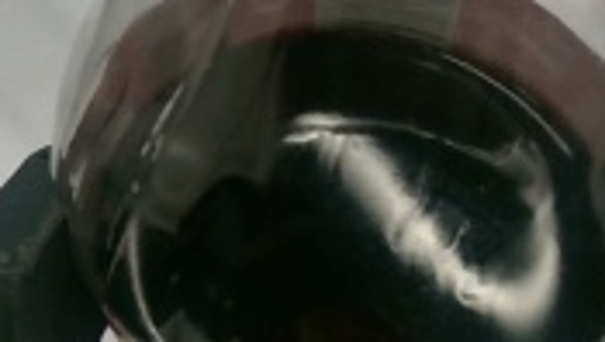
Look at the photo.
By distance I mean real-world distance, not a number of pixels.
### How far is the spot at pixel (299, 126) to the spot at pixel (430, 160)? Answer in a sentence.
Between the spot at pixel (299, 126) and the spot at pixel (430, 160), the distance is 1.1 centimeters.

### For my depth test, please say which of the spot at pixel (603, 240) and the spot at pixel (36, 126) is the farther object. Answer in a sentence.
Of the pair the spot at pixel (603, 240) and the spot at pixel (36, 126), the one farther out is the spot at pixel (36, 126).

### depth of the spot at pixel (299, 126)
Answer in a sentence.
The spot at pixel (299, 126) sits 6.3 centimeters from the camera.

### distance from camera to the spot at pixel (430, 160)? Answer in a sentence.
The estimated depth of the spot at pixel (430, 160) from the camera is 6.3 centimeters.

